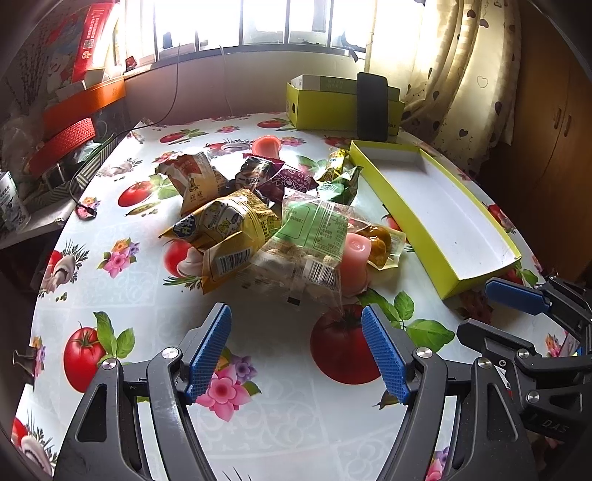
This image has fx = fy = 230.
If I push the shallow yellow-rimmed box lid @ <461, 246> from its right side, will it move away from the centre or toward the centre of the photo?
Answer:
Toward the centre.
Were this image turned on its side counterclockwise, would the yellow packet @ <231, 228> be shown above or below the phone @ <373, 87>?
Answer:
Below.
By the rule that equal-sized things look smaller with distance, which of two equal-sized objects at these positions would seem largest, the phone @ <373, 87> or the green label @ <317, 228>?
Answer:
The green label.
If the photo were flipped upside down, which of the shallow yellow-rimmed box lid @ <461, 246> or the phone @ <373, 87> would end up nearer the top edge?
Answer:
The shallow yellow-rimmed box lid.
